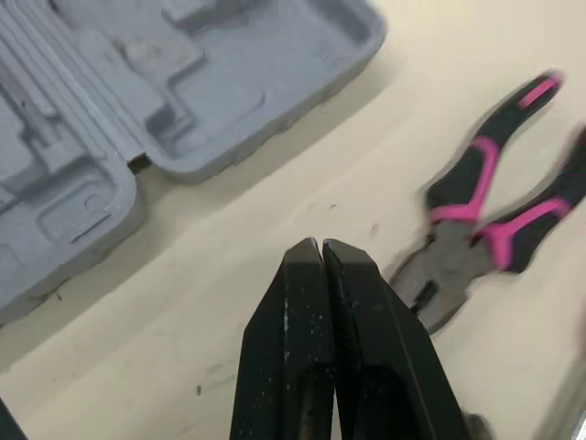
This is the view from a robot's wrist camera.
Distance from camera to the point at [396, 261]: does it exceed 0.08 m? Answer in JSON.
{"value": true}
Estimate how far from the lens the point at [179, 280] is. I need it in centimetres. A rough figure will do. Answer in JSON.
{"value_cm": 14}
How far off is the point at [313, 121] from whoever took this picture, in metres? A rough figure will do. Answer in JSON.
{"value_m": 0.17}
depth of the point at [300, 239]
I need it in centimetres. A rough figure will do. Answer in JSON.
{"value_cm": 15}
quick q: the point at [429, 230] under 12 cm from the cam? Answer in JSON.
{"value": false}
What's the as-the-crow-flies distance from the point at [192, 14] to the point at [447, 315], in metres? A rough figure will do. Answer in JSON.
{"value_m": 0.17}
